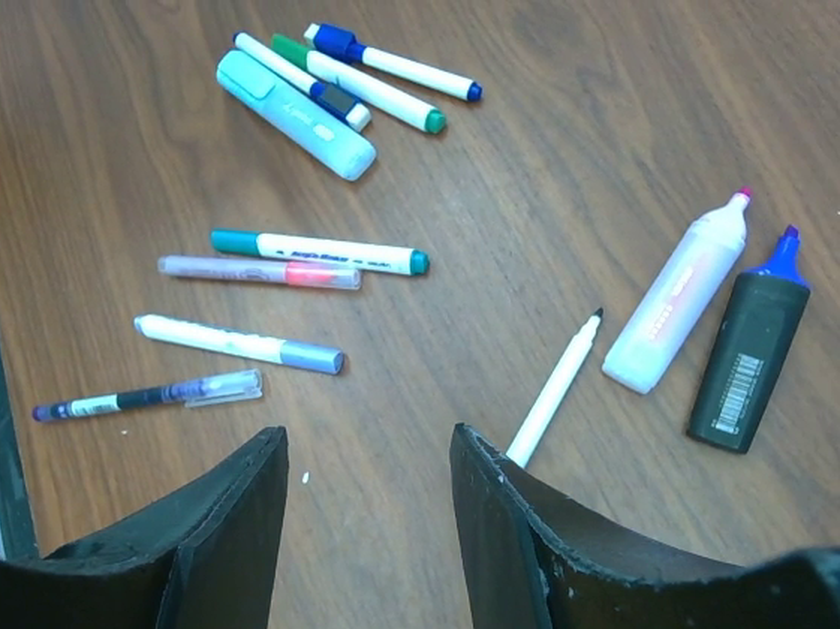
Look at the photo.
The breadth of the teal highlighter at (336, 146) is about 2.2 centimetres.
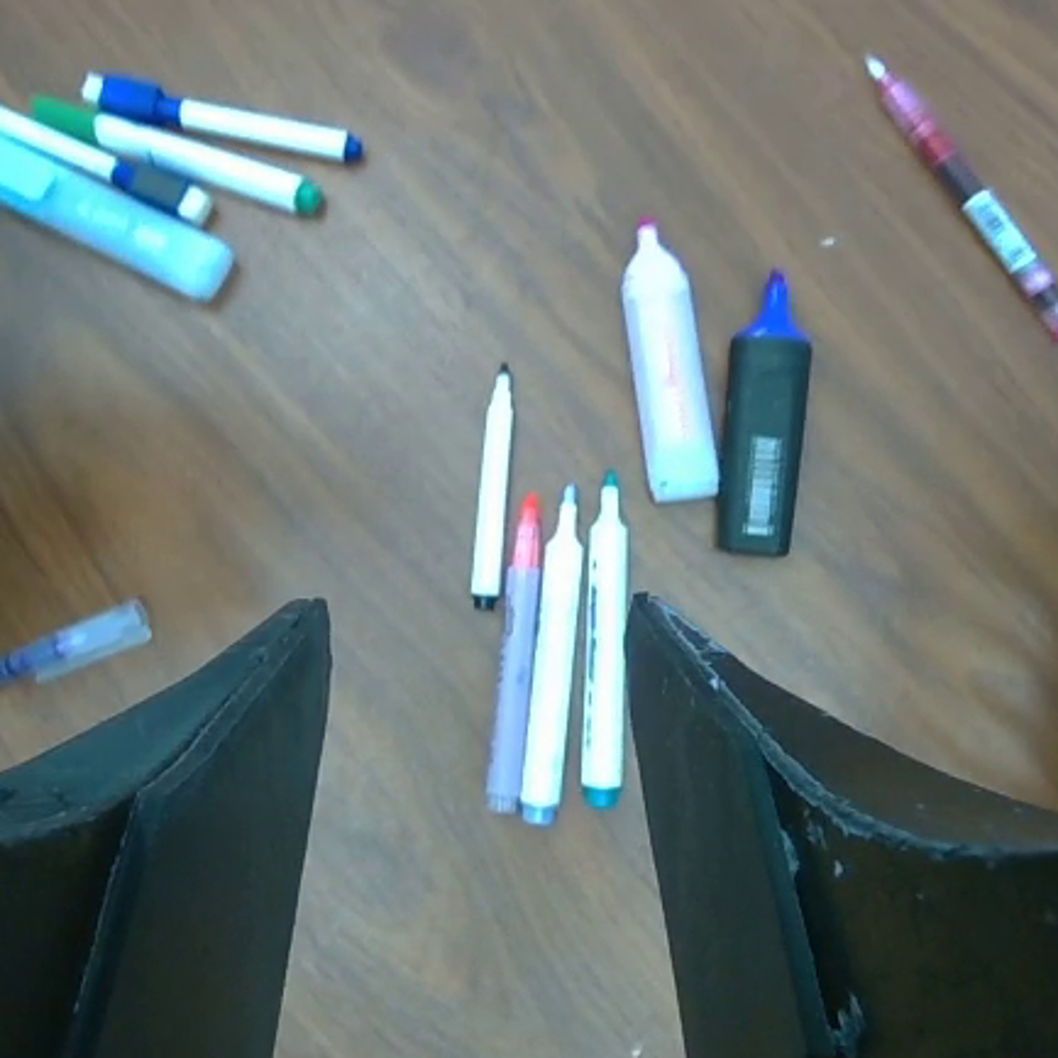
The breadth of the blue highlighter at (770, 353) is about 2.7 centimetres.
